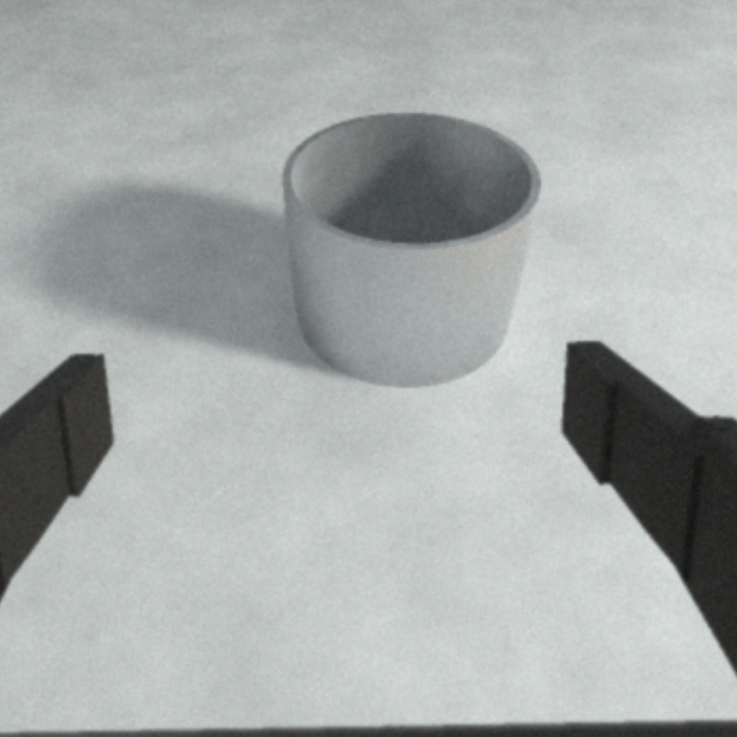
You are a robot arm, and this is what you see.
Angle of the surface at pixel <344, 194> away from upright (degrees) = 1 deg
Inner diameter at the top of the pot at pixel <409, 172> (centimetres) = 11.4 centimetres
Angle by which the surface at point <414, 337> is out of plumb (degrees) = 2 deg
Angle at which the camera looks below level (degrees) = 46 deg
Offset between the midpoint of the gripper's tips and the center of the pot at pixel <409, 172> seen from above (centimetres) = 20.9 centimetres
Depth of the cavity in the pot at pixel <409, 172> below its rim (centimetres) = 8.5 centimetres
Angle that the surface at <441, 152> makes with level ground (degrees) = 90 deg
